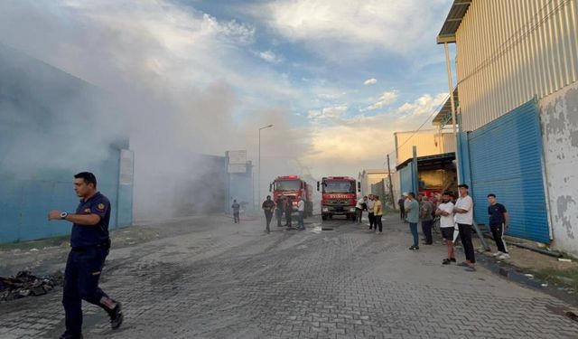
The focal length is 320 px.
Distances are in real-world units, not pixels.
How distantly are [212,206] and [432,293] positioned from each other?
23.0 metres

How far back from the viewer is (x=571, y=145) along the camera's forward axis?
20.0ft

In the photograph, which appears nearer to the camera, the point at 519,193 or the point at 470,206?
the point at 470,206

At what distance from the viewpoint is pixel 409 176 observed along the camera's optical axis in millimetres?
18047

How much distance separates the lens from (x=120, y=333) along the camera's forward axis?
3.06m

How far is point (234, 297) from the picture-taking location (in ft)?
13.5

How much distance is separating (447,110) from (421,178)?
6058mm

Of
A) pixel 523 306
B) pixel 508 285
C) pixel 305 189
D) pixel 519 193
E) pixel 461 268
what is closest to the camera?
pixel 523 306

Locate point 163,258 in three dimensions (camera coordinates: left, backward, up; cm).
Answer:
(272, -703, -194)

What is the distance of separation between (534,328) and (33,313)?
5.30 meters

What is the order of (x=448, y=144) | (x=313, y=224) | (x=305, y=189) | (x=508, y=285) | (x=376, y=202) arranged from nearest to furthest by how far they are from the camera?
1. (x=508, y=285)
2. (x=376, y=202)
3. (x=313, y=224)
4. (x=305, y=189)
5. (x=448, y=144)

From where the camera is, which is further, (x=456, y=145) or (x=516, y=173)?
(x=456, y=145)

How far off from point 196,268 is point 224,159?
2093cm

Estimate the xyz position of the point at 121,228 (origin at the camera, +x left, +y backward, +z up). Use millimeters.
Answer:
(6626, -12789, -2322)

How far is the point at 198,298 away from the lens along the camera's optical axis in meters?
4.09

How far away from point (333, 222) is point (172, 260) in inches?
397

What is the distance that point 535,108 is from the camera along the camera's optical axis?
7.10m

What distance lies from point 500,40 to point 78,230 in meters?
10.3

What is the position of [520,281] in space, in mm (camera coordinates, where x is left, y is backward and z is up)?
(-3624, -5059, -1752)

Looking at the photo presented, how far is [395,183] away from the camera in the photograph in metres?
28.2

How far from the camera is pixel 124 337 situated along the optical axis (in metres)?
2.95

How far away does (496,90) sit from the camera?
9.07 metres

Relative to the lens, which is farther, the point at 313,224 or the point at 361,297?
the point at 313,224
